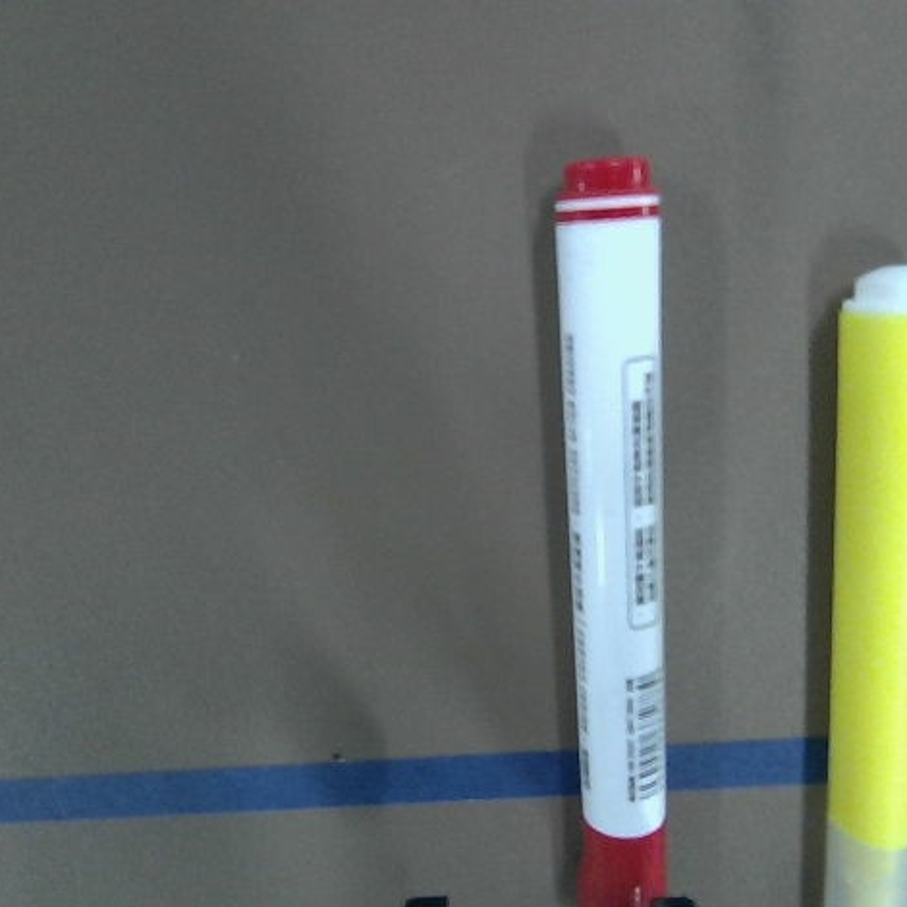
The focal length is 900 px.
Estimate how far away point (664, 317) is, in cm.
14.8
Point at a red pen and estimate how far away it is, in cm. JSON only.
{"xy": [610, 543], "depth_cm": 14.5}
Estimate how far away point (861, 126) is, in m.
0.138
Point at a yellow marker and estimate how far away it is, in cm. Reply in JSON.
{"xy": [888, 581], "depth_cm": 14.6}
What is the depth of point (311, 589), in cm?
16.5
